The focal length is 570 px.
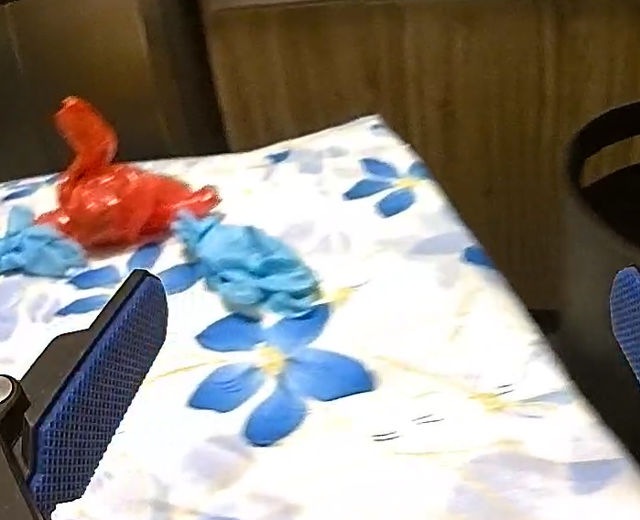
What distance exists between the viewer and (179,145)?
3.145 ft

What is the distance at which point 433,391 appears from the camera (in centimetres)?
25.8

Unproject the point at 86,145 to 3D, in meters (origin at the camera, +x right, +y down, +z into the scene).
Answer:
(-0.166, -0.072, 0.363)

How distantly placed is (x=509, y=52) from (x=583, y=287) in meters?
0.618

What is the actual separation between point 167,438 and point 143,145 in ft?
2.639

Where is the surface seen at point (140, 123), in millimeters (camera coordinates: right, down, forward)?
(-322, -228, 932)

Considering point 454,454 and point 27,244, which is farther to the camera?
point 27,244

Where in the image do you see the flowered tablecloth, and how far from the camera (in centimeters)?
(304, 463), 23.2 centimeters

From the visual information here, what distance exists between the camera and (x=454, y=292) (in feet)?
1.063

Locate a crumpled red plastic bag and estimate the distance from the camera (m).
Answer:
(113, 192), 0.368 m

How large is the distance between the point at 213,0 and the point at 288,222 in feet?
2.065

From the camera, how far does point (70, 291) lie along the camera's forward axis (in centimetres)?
35.6

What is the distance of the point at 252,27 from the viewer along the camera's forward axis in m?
0.879

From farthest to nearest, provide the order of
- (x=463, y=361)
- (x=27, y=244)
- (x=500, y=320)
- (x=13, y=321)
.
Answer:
(x=27, y=244)
(x=13, y=321)
(x=500, y=320)
(x=463, y=361)

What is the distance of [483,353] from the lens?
0.280 m

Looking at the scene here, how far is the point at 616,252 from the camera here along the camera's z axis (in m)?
0.203

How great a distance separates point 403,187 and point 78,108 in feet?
0.849

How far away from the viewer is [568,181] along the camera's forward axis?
0.249m

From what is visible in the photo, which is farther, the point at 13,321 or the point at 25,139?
the point at 25,139
